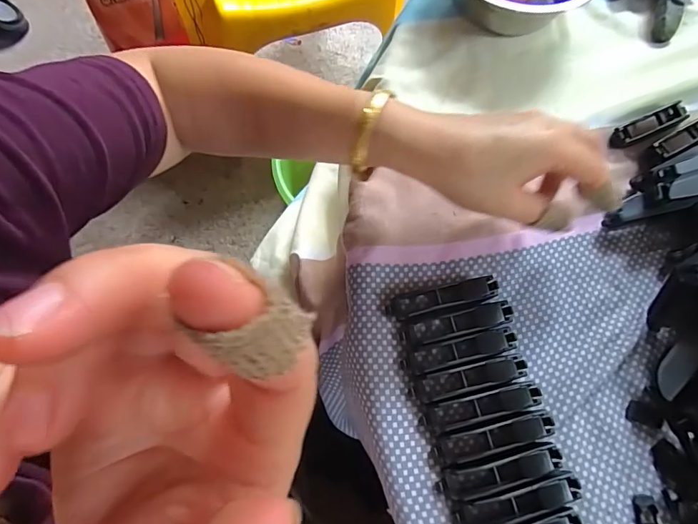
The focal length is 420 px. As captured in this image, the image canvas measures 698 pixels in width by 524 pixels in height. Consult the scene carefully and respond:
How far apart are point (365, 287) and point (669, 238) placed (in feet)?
0.77

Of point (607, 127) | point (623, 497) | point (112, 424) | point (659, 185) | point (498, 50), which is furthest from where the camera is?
point (498, 50)

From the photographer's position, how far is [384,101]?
0.25m

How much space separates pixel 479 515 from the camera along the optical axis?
0.26m

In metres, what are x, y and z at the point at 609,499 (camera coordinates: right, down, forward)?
(0.161, 0.147, 0.260)

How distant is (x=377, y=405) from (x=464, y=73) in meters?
0.28

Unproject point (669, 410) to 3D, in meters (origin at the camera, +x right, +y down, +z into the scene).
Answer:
(0.207, 0.096, 0.272)

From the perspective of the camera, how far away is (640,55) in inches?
14.73

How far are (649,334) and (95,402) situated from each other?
32.7cm

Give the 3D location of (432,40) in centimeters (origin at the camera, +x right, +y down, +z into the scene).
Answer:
(7.2, -19.2, 36.5)

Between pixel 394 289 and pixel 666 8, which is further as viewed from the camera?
pixel 666 8

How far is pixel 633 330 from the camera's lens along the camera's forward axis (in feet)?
0.95

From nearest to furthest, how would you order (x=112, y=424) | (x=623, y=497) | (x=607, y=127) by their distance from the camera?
(x=112, y=424), (x=623, y=497), (x=607, y=127)

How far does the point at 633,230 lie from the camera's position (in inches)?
12.61

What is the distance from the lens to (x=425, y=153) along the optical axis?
0.776 ft

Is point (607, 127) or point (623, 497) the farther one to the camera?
point (607, 127)

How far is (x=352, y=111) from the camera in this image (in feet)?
0.83

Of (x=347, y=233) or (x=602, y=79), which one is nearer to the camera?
(x=347, y=233)

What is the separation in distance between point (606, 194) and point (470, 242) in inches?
3.52

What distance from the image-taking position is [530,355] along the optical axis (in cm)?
28.6

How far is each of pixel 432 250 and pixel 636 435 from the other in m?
0.18

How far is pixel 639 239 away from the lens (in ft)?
1.04

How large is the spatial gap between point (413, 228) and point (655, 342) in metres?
0.18
